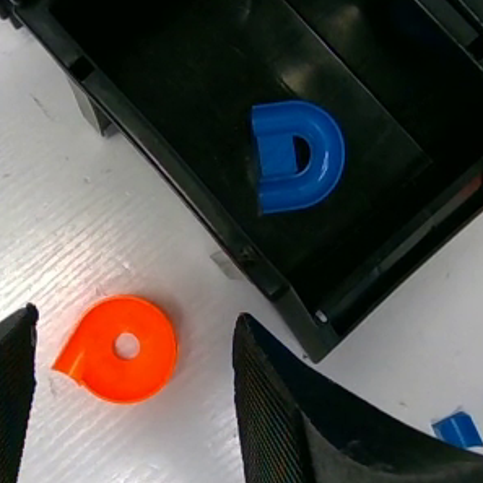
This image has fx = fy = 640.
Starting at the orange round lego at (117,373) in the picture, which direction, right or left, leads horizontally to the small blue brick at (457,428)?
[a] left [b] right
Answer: b
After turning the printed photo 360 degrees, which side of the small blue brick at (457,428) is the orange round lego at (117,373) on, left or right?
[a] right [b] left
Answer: b
